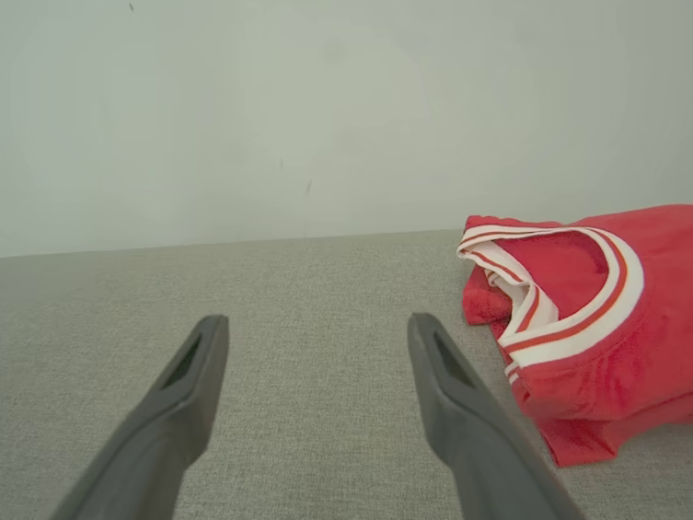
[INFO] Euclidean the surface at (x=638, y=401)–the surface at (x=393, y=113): 45.7 cm.
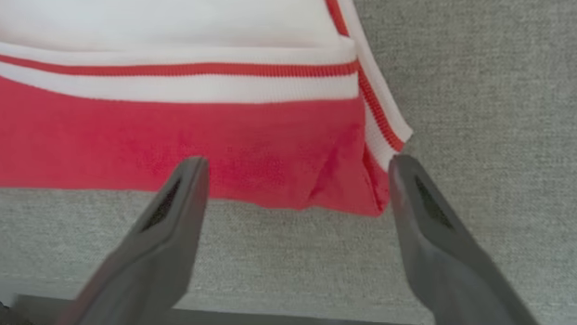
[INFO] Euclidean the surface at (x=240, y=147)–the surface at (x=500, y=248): 8.9 cm.
